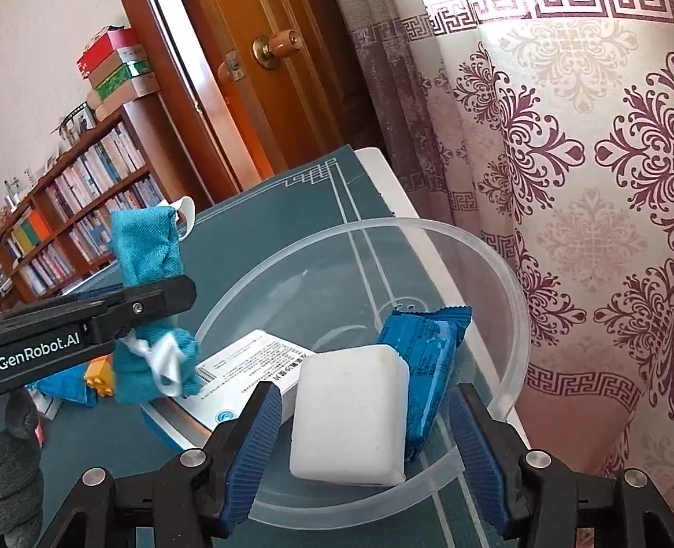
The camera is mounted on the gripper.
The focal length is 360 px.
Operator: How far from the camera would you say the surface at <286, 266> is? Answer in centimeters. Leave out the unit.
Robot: 29.7
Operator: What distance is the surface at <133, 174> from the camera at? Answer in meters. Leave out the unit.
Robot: 1.241
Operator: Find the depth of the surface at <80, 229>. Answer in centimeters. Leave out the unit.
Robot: 143.5
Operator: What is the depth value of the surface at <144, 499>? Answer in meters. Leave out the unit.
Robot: 0.062
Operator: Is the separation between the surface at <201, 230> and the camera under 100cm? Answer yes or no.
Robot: Yes
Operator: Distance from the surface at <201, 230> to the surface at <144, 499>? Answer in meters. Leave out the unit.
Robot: 0.509
